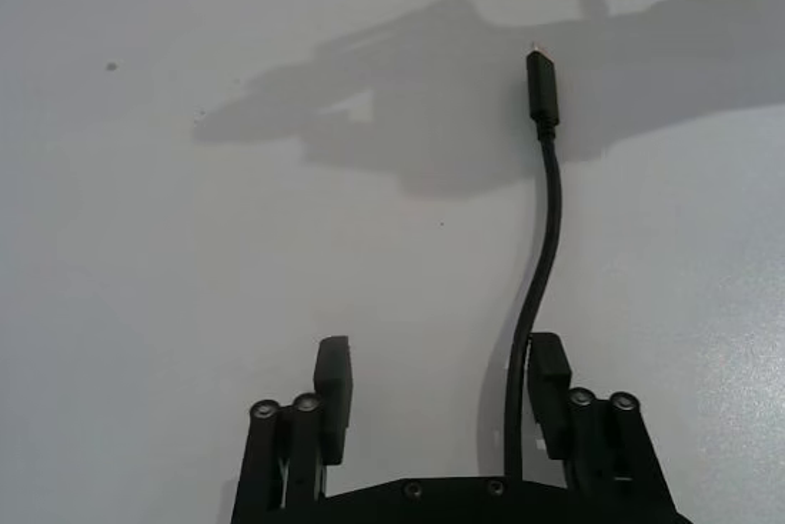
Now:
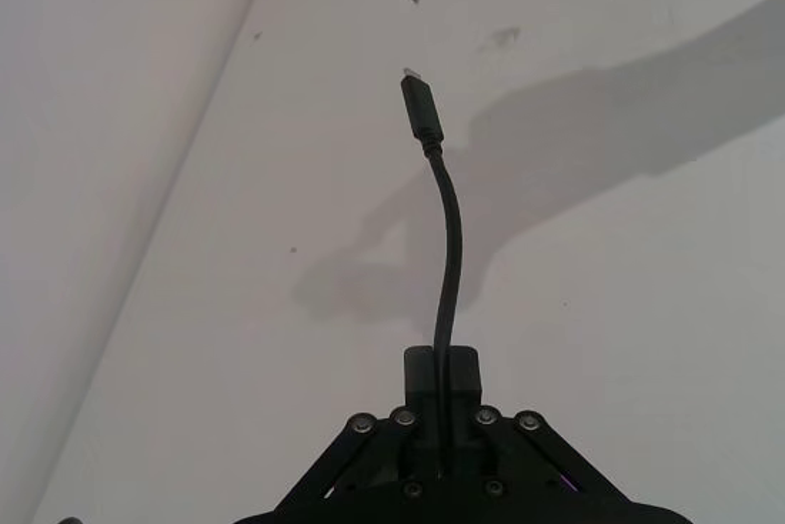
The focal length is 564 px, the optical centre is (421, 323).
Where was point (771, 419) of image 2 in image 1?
[653, 414]
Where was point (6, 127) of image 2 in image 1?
out of view
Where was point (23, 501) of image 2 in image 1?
out of view
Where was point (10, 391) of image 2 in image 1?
out of view
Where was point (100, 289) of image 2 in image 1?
out of view
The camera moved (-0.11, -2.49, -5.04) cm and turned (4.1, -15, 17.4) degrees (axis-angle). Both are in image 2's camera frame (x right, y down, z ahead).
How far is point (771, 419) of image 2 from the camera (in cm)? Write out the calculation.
Match in image 1: (653, 414)
Lens distortion: small
With the camera's turn undone = (653, 414) rotated by (-4.1, 15, -17.4) degrees = (881, 362)
Disparity in x = 881 − 771 = 110 px
Pixels from centre = 881 − 421 = 460 px
Depth = (focal length × move right − pixels from centre × move ahead) ÷ disparity = (564 × (-0.11) − 460 × (-5.04)) ÷ 110 = (-62.04 − (-2318.4)) ÷ 110 = 2256.36 ÷ 110 = 20.5 cm
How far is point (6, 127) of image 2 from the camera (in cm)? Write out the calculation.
Match in image 1: out of view, so can't triangulate
Estimated depth ≈ 45.8 cm
